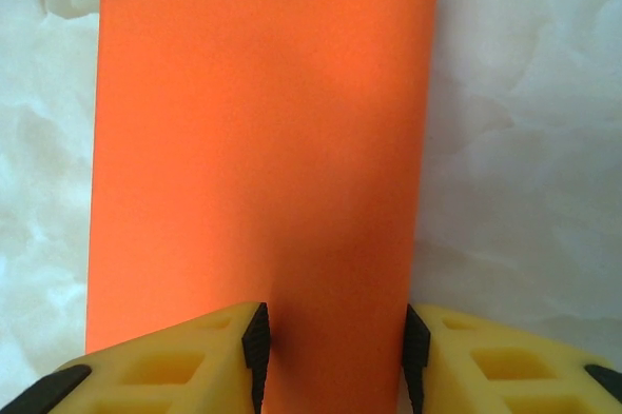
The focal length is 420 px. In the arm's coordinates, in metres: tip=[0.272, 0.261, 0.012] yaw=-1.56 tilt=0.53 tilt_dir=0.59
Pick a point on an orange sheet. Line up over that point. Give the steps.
Orange sheet: pixel (266, 42)
Going straight down, the gripper lands at: (338, 322)
Error right in the image ≈ -0.017 m
Error up in the image ≈ 0.064 m
Image right, in the arm's axes = (cos(yaw), sin(yaw)) = (cos(-1.56), sin(-1.56)) = (0.011, -1.000)
Image up, in the arm's axes = (-sin(yaw), cos(yaw)) = (1.000, 0.011)
Move = error right × image right + error up × image up = -0.017 × (0.011, -1.000) + 0.064 × (1.000, 0.011) = (0.064, 0.018) m
Goal = tip + move = (0.272, 0.261) + (0.064, 0.018) = (0.336, 0.279) m
Length of the move = √(0.064² + 0.018²) = 0.066 m
Lined up to begin with (within 0.02 m)? 0.066 ≥ 0.02, so no
